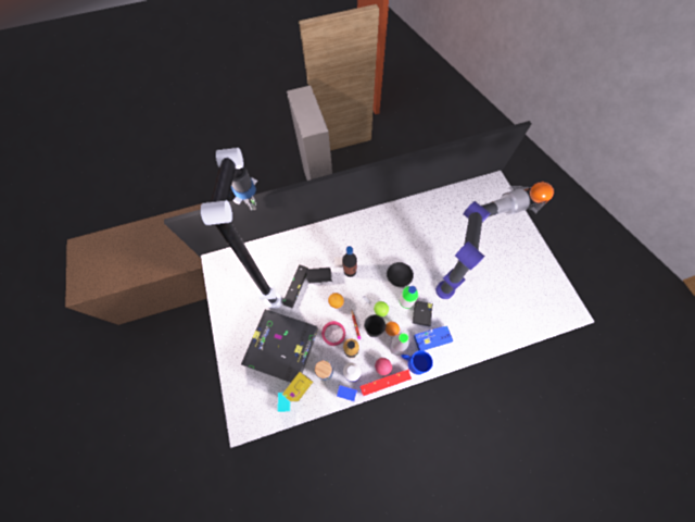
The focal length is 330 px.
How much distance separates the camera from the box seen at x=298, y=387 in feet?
4 feet.

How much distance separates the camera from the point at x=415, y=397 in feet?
7 feet.

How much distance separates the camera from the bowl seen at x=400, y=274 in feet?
5 feet.

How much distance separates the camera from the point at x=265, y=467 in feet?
6 feet.

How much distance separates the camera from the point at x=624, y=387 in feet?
7 feet.

